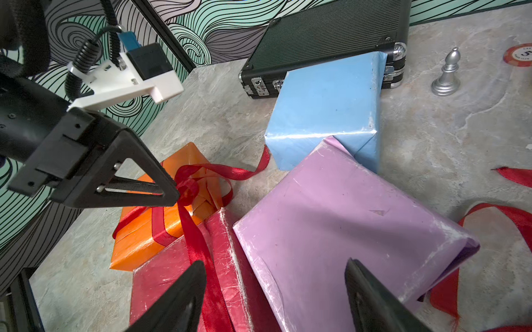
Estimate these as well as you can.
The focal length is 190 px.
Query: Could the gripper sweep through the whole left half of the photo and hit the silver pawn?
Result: no
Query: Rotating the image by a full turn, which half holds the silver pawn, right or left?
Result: right
